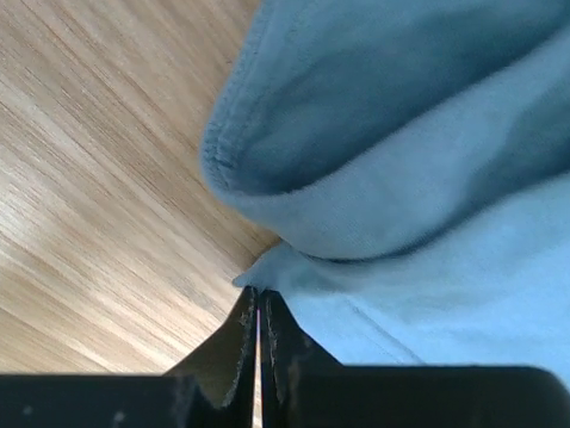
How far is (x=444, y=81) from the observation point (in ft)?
0.374

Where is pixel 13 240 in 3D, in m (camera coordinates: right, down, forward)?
(-0.080, 0.008, 0.135)

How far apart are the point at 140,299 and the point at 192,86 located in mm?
77

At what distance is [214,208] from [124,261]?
0.035 metres

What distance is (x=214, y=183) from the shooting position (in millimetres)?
117

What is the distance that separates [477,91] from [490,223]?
0.100 ft

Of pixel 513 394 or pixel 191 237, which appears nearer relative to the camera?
pixel 513 394

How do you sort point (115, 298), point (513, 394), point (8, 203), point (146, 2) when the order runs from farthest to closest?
point (115, 298), point (8, 203), point (146, 2), point (513, 394)

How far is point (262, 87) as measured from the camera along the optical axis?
0.110 metres

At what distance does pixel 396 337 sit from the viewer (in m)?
0.166

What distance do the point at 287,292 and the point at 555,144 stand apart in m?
0.084

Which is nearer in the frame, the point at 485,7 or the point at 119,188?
the point at 485,7

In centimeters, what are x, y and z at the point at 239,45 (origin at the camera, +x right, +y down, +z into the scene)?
(-1.1, -3.8, 10.9)

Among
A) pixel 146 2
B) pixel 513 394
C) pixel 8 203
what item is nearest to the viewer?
pixel 513 394

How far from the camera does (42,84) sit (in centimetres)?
11.0

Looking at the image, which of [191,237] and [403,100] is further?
[191,237]

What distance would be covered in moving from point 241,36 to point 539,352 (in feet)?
0.478

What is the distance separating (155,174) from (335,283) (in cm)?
5.9

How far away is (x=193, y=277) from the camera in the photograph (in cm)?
15.1

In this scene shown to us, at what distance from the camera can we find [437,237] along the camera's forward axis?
11.4cm

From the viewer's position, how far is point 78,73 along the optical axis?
10.9 centimetres

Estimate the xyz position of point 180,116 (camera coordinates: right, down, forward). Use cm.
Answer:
(-2.6, -2.4, 11.8)

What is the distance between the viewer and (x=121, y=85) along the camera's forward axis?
112 millimetres
